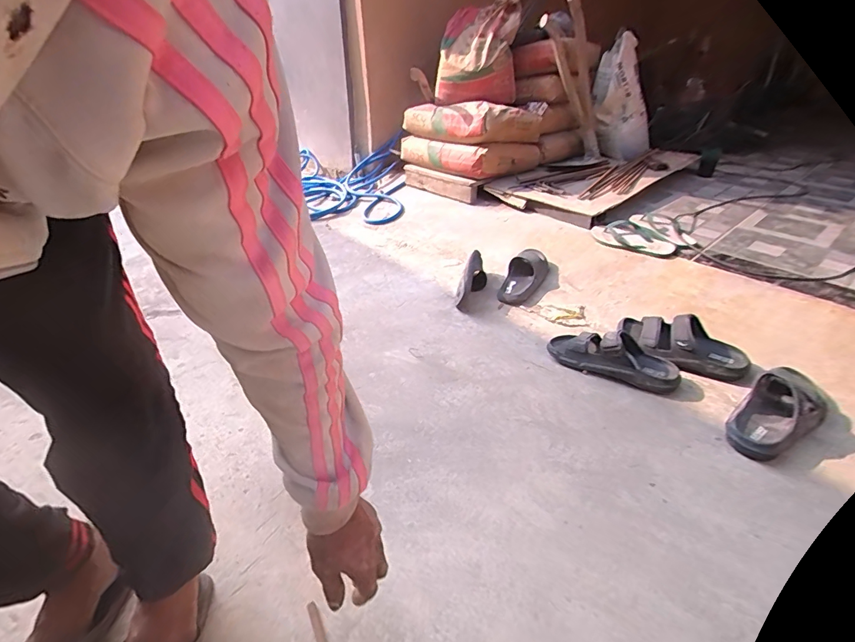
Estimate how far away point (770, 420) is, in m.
0.809
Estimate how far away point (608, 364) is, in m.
0.938
